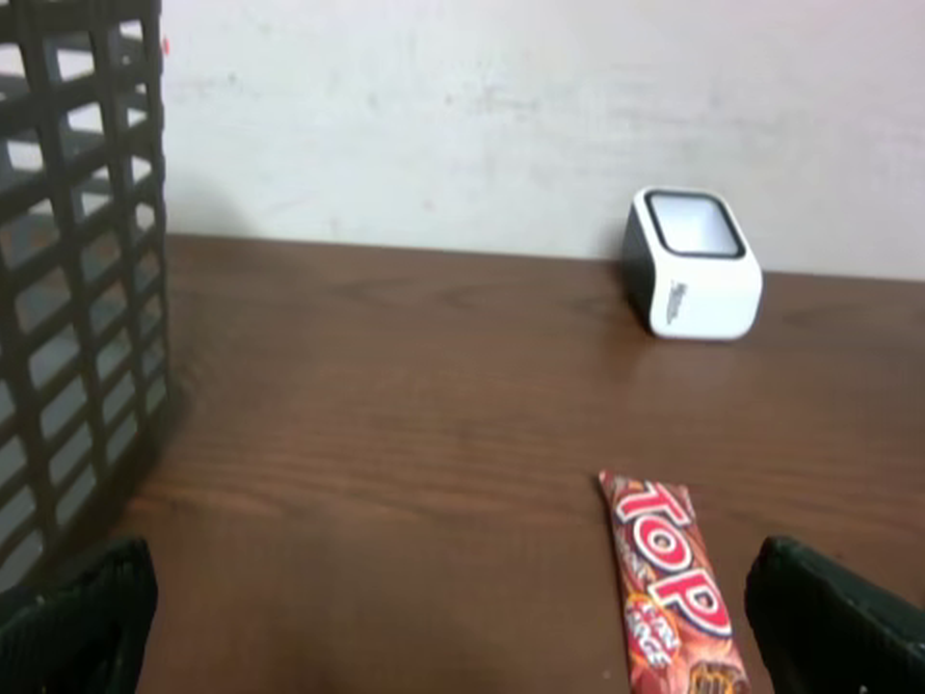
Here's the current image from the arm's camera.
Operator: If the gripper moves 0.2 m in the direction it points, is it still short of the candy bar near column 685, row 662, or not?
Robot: No
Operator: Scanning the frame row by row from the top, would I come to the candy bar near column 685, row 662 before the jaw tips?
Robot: No
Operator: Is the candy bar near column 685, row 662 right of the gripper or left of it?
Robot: right
